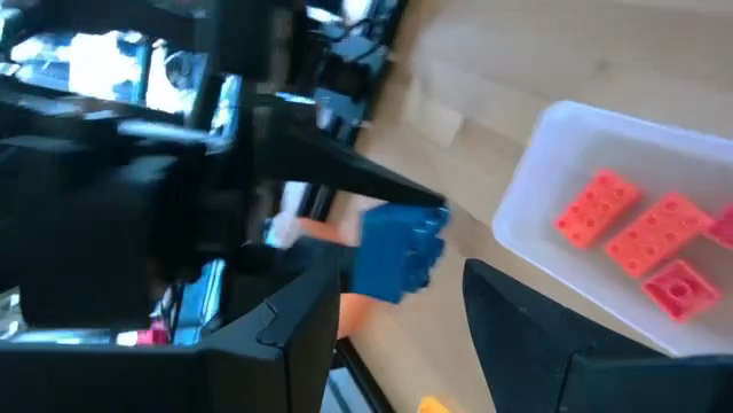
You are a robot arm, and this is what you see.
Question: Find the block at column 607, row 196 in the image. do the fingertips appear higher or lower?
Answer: In the image, the fingertips appear lower than the block at column 607, row 196.

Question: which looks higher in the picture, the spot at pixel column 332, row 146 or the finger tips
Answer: The spot at pixel column 332, row 146 is higher in the picture.

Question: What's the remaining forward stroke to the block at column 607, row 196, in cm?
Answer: It's 19.1 centimeters.

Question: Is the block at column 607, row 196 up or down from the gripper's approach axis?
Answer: Go down.

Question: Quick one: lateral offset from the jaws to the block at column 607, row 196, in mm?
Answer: 184 millimeters to the right, approximately.

